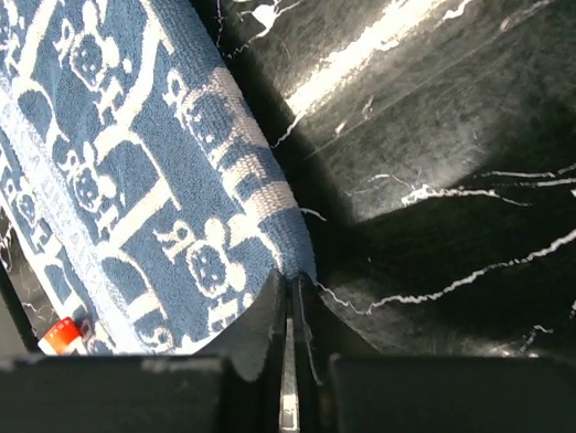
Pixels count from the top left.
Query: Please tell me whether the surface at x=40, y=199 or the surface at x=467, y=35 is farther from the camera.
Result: surface at x=40, y=199
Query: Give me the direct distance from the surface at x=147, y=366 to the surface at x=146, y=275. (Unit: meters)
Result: 0.191
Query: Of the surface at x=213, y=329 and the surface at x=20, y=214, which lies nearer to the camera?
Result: surface at x=213, y=329
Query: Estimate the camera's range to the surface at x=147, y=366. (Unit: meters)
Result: 0.034
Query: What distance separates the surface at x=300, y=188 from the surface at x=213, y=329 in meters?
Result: 0.080
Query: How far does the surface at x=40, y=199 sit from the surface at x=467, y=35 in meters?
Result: 0.255
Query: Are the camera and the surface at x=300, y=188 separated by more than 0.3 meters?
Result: Nope
